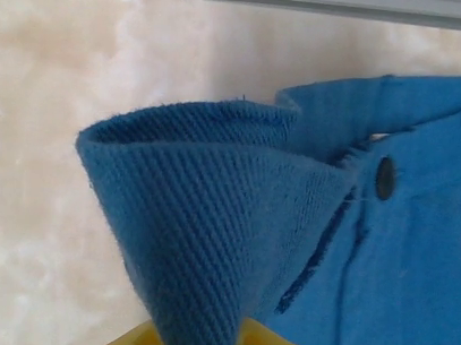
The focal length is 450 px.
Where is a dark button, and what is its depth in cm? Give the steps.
Location: (385, 178)
Edge pixels: (385, 157), (385, 199)
Size in pixels = 199 − 157 = 42 px
True size ≈ 2.2 cm
Distance from the camera = focal length × true size ÷ size in pixels = 450 × 2.2 ÷ 42 = 23.6 cm
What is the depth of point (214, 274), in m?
0.07
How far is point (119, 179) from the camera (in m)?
0.07
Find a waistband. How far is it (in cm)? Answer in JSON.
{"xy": [206, 235], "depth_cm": 6.8}
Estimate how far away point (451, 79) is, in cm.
24.7
